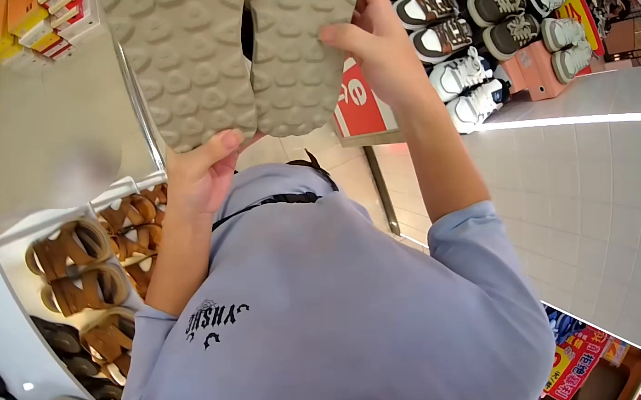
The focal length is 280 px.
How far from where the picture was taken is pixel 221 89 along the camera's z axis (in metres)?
0.20

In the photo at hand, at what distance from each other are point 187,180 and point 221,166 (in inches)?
1.92

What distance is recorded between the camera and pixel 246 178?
463mm

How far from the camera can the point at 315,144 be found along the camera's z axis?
1.49 metres

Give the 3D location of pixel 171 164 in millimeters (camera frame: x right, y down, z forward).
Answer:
(-142, -32, 243)

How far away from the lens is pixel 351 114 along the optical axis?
1193 millimetres

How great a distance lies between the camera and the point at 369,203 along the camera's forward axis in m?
1.73

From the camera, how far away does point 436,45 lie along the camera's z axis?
0.64m

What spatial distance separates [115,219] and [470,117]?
1.08 m

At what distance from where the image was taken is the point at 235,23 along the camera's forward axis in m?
0.16

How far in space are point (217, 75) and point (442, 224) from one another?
0.965ft

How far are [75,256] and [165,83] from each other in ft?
1.63

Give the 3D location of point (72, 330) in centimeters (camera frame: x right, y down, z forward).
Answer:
(-61.6, 37.1, 46.1)

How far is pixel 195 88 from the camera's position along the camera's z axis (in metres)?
0.19

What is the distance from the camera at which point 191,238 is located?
282mm

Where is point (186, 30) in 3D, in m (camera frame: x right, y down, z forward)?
(-0.087, -0.114, 0.149)
